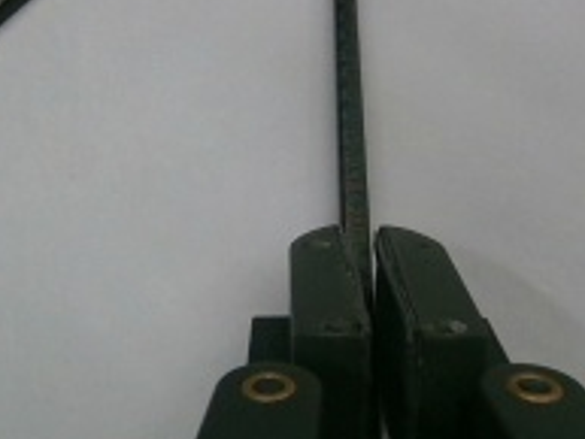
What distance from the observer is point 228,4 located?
0.145m

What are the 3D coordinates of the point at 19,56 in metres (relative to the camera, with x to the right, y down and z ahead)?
(-0.059, -0.035, 0.145)

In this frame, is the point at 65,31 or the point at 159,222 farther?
the point at 65,31

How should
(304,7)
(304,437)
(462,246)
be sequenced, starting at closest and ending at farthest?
(304,437) < (462,246) < (304,7)

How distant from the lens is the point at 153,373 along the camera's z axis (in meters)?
0.111

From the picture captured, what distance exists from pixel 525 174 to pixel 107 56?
0.089m

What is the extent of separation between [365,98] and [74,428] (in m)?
0.080

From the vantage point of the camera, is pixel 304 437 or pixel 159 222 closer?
pixel 304 437

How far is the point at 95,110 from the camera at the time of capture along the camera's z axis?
136 mm

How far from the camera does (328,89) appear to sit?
133mm

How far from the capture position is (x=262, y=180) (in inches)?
4.92

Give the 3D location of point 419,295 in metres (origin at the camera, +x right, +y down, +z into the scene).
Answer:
(0.016, 0.009, 0.080)

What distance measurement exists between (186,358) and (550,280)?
2.49 inches

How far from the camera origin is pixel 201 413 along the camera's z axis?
0.107m

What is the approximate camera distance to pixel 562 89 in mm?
127

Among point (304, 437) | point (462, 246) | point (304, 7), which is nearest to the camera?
point (304, 437)

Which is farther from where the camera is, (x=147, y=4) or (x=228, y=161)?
(x=147, y=4)

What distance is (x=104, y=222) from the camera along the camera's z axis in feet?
0.409

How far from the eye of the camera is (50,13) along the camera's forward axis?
0.150m

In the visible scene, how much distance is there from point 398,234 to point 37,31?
0.100m

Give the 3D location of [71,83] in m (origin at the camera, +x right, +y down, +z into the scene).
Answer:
(-0.046, -0.028, 0.140)

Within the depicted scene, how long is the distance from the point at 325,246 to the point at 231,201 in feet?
0.121

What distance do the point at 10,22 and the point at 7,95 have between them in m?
0.020
